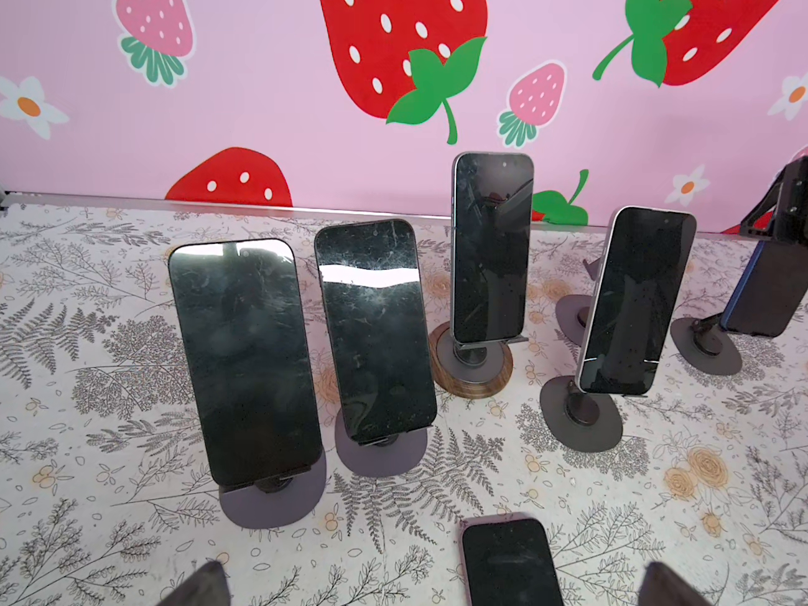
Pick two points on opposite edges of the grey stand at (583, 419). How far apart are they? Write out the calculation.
Real size ≈ 8.7 cm
Endpoints: (540, 397), (621, 438)
Size in pixels = √((621 − 540)² + (438 − 397)²) = 91 px
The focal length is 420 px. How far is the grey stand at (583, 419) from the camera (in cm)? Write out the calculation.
Distance = focal length × real size / size in pixels = 420 × 8.7 / 91 = 40.2 cm
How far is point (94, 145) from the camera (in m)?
0.486
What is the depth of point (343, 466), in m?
0.357
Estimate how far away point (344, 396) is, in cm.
30.4
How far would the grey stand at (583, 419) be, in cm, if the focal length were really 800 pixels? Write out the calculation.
Distance = focal length × real size / size in pixels = 800 × 8.7 / 91 = 76.5 cm
